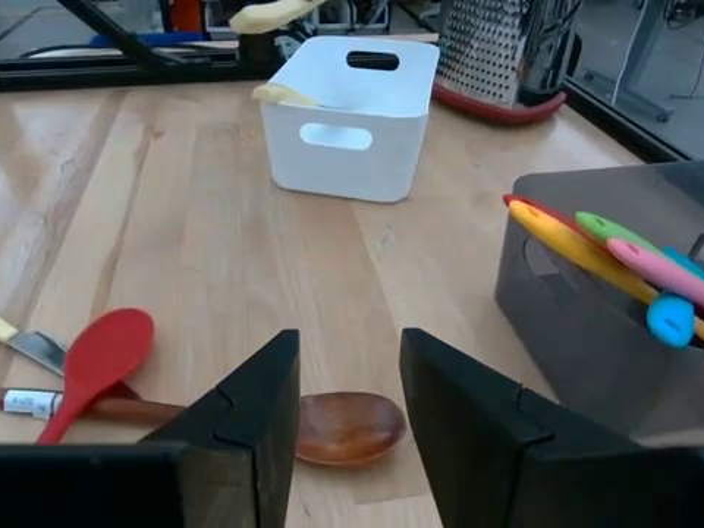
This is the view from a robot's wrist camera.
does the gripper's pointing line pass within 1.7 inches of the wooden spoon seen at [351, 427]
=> no
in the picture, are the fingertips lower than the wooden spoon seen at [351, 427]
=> no
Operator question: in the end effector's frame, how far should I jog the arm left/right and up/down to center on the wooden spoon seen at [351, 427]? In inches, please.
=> right 0.5 inches, down 4.0 inches
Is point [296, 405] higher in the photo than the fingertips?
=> no
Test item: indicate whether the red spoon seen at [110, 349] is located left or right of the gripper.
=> left
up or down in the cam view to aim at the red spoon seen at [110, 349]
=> down
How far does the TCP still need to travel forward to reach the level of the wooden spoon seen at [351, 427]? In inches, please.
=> 3.9 inches
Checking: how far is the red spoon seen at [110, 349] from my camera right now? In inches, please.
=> 10.7 inches
